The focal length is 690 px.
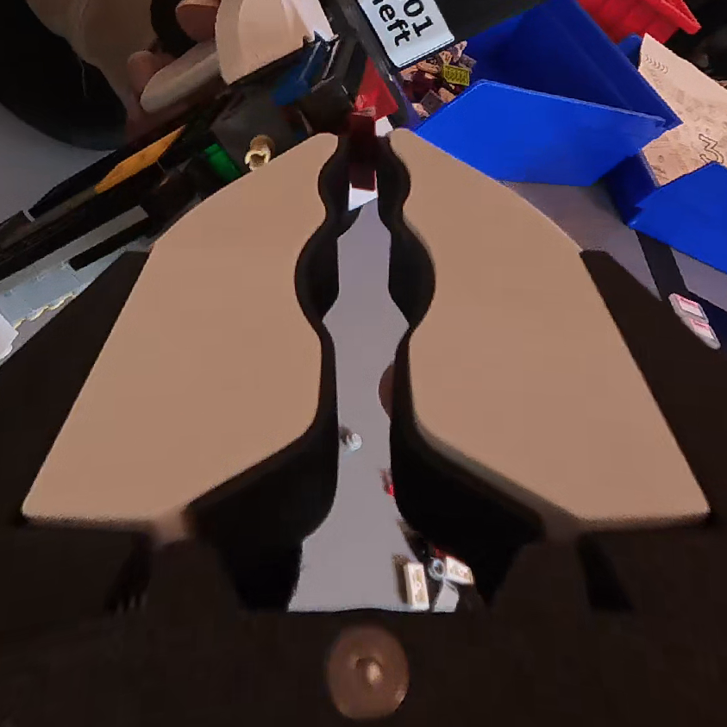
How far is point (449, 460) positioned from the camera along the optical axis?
0.241 feet

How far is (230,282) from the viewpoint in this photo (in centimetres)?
9.0

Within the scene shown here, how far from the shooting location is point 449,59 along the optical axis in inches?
23.94

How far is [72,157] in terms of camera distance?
12.96 inches

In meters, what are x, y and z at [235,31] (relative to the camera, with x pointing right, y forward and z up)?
(-0.030, 0.148, 0.077)

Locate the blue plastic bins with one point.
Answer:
(570, 91)

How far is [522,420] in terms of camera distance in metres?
0.076

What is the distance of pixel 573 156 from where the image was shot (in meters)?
0.557

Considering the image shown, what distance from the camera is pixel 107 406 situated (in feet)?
0.253

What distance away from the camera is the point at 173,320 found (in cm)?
8.6

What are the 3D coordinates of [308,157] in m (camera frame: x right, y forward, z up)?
(-0.009, 0.111, 0.035)
